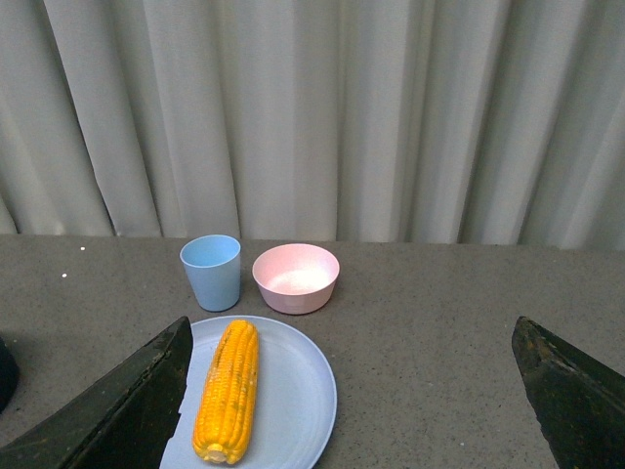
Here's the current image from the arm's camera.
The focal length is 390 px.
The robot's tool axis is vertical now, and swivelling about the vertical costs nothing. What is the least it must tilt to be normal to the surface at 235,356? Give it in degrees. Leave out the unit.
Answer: 13
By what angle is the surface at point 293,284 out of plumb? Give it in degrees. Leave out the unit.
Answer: 75
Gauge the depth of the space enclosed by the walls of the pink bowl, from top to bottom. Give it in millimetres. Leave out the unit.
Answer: 44
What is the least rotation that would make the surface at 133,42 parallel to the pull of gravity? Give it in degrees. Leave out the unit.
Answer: 0
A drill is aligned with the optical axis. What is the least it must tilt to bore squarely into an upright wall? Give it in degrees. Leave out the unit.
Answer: 30
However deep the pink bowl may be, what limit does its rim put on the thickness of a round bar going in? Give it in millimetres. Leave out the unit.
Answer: 113
